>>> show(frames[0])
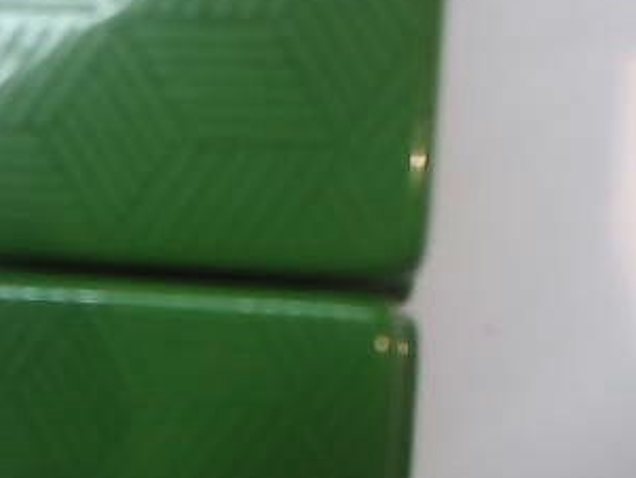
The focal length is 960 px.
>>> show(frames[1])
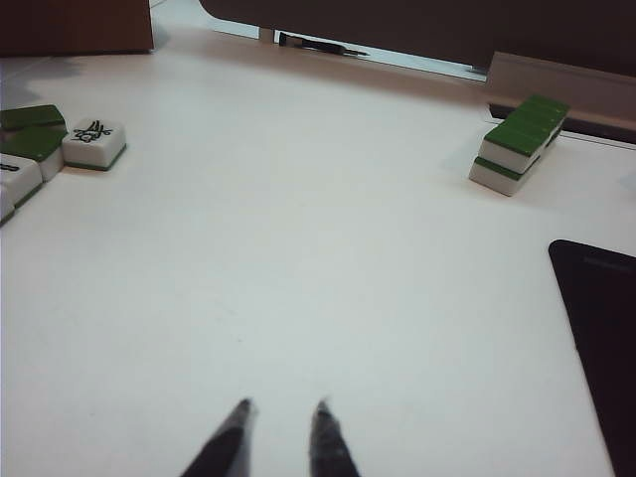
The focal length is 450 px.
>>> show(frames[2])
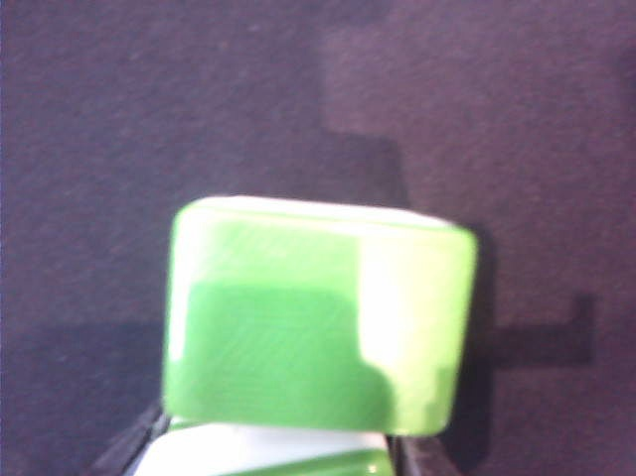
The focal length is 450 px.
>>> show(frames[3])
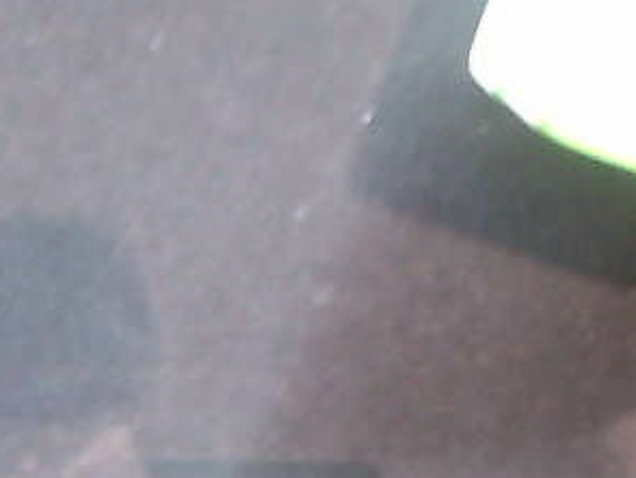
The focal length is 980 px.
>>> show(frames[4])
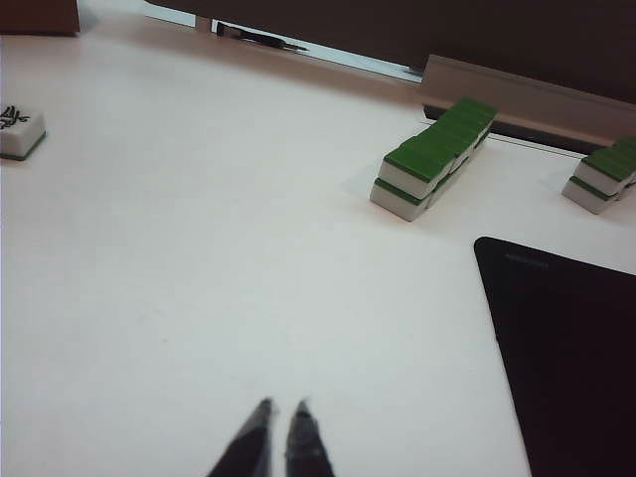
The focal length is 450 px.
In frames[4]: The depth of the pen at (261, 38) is 662 millimetres.
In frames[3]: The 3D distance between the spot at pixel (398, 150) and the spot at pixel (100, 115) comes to 38 millimetres.
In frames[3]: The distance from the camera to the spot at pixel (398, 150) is 128 millimetres.
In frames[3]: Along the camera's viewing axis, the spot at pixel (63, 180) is 128 millimetres out.
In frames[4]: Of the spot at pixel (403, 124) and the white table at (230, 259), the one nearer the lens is the white table at (230, 259).
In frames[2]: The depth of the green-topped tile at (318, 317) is 67 millimetres.
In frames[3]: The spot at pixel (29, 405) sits 138 millimetres from the camera.
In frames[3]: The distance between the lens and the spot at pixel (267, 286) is 134 millimetres.
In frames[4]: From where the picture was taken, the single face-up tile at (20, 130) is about 319 millimetres away.
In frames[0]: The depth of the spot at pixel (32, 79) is 67 millimetres.
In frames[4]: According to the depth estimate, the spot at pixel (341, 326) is 275 millimetres from the camera.
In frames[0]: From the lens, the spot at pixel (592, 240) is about 109 millimetres away.
